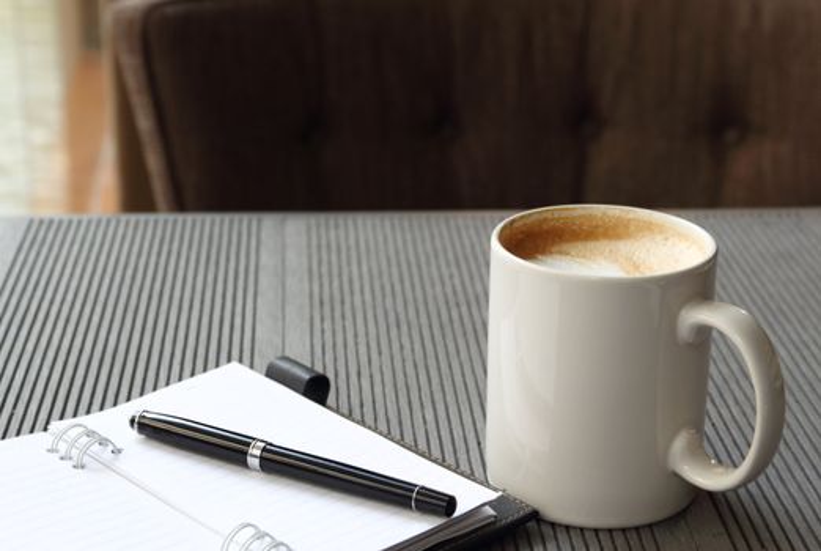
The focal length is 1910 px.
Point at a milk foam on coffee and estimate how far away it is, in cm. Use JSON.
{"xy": [603, 241], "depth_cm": 73.5}
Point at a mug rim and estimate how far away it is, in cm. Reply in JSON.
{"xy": [609, 276], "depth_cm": 67.0}
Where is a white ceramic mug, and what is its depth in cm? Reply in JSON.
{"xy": [615, 384], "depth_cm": 67.8}
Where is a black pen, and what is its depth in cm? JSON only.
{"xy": [290, 462], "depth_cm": 69.5}
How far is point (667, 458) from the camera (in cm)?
69.1
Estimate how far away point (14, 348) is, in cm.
84.8
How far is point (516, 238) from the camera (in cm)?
72.9
